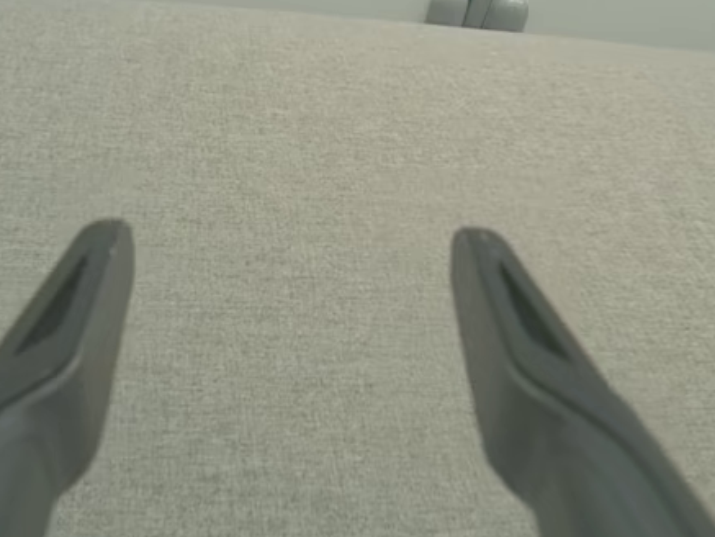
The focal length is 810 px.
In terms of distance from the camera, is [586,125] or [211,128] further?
[586,125]

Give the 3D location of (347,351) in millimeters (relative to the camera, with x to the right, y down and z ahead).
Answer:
(-4, 27, 270)

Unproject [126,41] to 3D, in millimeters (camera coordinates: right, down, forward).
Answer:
(-117, -116, 388)

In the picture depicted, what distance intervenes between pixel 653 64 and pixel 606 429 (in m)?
0.465

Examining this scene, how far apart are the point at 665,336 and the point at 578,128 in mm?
133

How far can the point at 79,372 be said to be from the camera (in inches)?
3.15

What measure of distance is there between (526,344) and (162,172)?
0.814ft

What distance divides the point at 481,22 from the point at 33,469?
33.11 inches

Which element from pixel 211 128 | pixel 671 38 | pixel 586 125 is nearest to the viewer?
pixel 211 128

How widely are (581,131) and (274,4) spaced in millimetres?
483

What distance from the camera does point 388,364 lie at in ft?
0.887

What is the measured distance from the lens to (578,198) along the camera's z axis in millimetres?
355

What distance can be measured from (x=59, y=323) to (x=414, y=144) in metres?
0.288

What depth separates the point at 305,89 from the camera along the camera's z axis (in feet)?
1.247

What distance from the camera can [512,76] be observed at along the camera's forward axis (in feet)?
1.443

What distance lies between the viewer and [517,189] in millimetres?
351

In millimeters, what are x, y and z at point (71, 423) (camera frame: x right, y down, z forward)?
(-29, 16, 80)

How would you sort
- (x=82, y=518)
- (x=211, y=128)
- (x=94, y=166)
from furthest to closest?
(x=211, y=128), (x=94, y=166), (x=82, y=518)

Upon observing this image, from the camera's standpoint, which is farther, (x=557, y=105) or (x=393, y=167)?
(x=557, y=105)

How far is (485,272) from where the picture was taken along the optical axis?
0.098m

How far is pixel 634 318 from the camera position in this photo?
31.0 centimetres

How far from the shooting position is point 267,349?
26.3 cm

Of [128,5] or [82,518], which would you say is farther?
[128,5]
